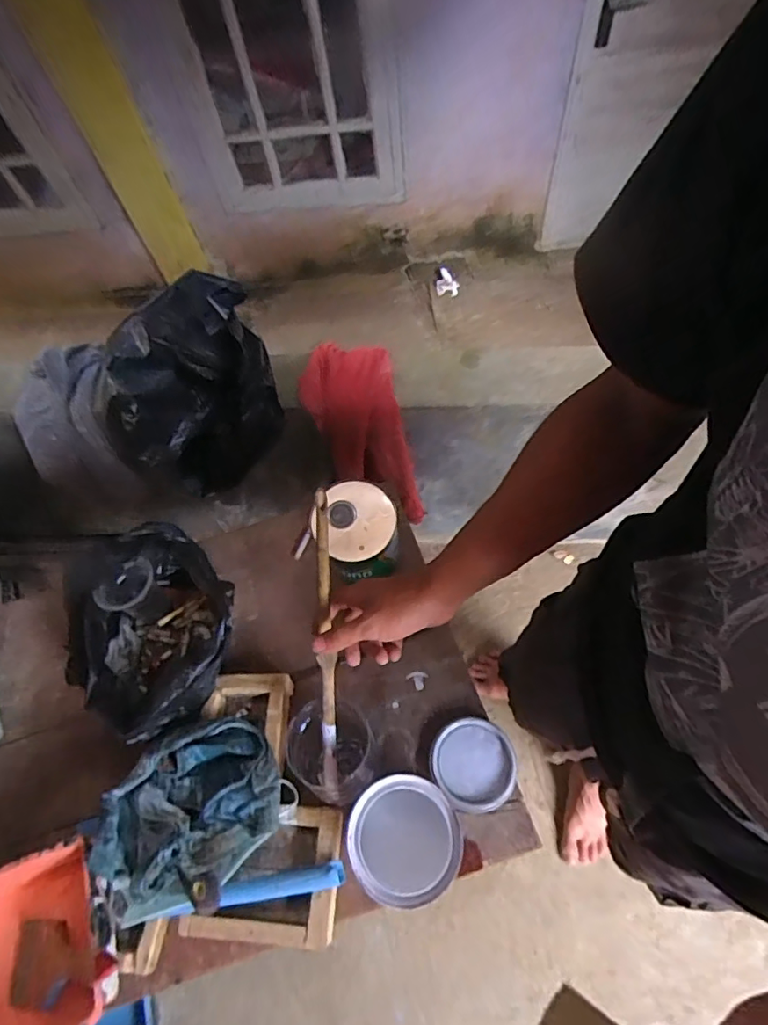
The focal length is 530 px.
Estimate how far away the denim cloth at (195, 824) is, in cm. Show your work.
Opposite edges: (88, 868), (280, 771)
Real size across the line of sight ≈ 23.1 cm
Size in pixels = √((280 − 88)² + (868 − 771)²) = 215 px
Distance = focal length × real size ÷ size in pixels = 530 × 23.1 ÷ 215 = 56.9 cm
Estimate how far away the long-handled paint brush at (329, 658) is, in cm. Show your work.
Opposite edges: (325, 490), (329, 792)
Real size across the line of sight ≈ 30.2 cm
Size in pixels = √((329 − 325)² + (792 − 490)²) = 302 px
Distance = focal length × real size ÷ size in pixels = 530 × 30.2 ÷ 302 = 53.0 cm
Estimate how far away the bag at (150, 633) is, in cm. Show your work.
Opposite edges: (149, 524), (149, 740)
Real size across the line of sight ≈ 26.5 cm
Size in pixels = 740 − 524 = 216 px
Distance = focal length × real size ÷ size in pixels = 530 × 26.5 ÷ 216 = 65.0 cm
